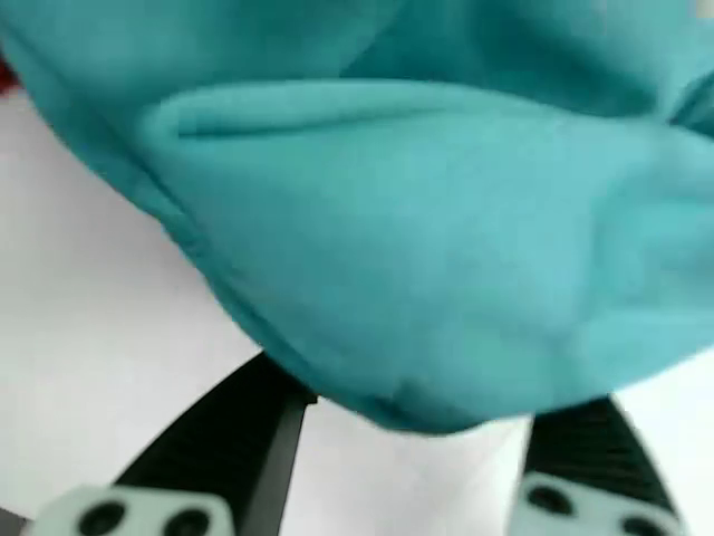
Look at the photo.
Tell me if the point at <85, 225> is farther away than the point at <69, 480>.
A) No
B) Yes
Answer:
A
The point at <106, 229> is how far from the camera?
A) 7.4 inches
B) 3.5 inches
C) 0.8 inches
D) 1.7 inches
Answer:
A
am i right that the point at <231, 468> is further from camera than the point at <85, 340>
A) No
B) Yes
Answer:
A
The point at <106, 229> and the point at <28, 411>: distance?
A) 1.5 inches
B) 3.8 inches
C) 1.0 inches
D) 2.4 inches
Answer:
B
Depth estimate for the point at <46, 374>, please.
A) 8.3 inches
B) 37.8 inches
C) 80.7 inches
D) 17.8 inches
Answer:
A
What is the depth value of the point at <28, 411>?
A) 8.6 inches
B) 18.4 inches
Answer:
A
